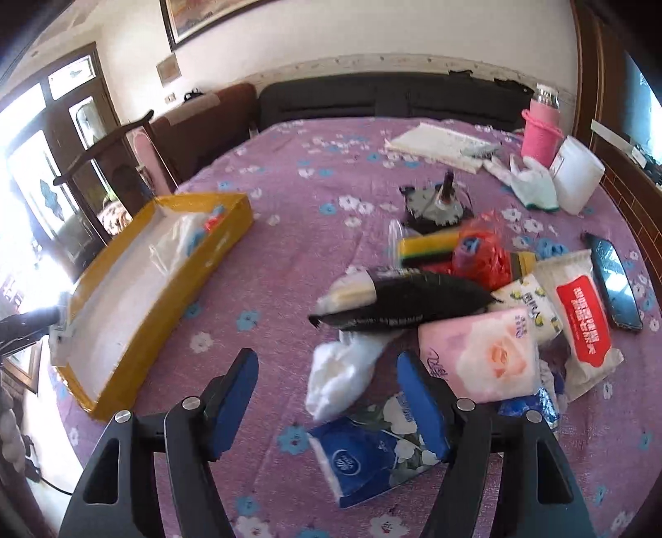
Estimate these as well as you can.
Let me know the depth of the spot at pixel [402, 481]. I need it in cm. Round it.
11 cm
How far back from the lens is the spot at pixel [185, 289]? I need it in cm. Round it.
23 cm
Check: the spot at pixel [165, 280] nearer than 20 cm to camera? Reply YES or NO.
NO
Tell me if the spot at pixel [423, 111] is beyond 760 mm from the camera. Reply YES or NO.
YES
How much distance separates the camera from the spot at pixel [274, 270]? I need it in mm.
261 mm
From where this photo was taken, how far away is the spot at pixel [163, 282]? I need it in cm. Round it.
27 cm
